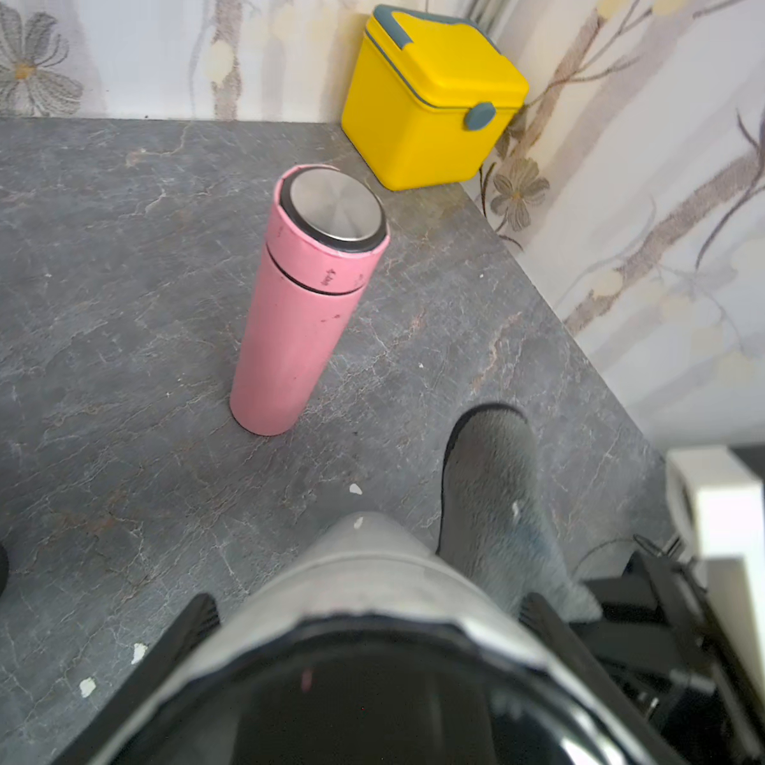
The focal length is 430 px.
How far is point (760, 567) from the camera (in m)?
0.152
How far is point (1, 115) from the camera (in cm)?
45.1
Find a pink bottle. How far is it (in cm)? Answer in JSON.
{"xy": [327, 232], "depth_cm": 21.1}
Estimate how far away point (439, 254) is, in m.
0.607
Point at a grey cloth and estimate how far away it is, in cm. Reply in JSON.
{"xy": [497, 530], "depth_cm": 18.8}
